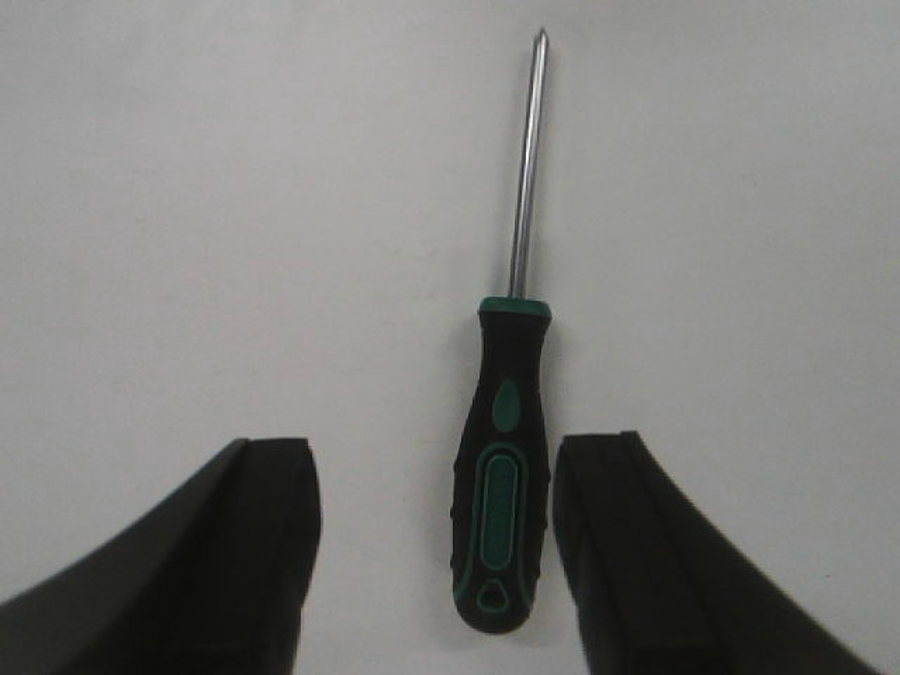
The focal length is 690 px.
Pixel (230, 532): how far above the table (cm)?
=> 17.4
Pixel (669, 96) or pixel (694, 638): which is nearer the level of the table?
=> pixel (669, 96)
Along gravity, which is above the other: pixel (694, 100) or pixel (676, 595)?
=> pixel (676, 595)
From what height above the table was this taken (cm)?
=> 26.0
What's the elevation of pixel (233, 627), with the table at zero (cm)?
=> 18.7
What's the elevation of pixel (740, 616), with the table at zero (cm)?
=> 18.2
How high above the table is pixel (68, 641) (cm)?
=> 20.1
